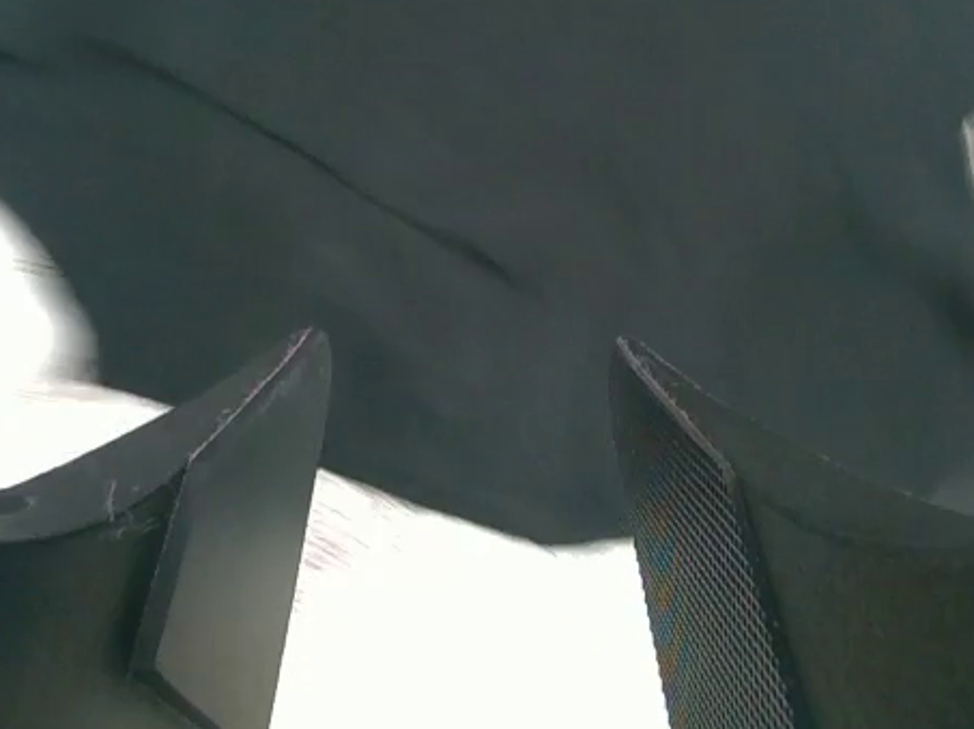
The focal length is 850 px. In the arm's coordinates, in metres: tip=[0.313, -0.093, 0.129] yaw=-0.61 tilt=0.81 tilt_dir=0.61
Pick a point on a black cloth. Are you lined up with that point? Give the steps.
Black cloth: pixel (508, 50)
Spot straight below the gripper: (334, 261)
Gap right in the picture ≈ 0.056 m
Gap up in the picture ≈ 0.066 m
Picture right, in the arm's axes = (cos(yaw), sin(yaw)) = (cos(-0.61), sin(-0.61)) = (0.820, -0.573)
Picture up, in the arm's axes = (-sin(yaw), cos(yaw)) = (0.573, 0.820)
Move = gap right · picture right + gap up · picture up = 0.056 · (0.820, -0.573) + 0.066 · (0.573, 0.820) = (0.084, 0.022) m
Goal = tip + move = (0.313, -0.093) + (0.084, 0.022) = (0.397, -0.071) m
Length of the move = √(0.084² + 0.022²) = 0.087 m
Lined up (within 0.02 m)? 0.087 ≥ 0.02, so no
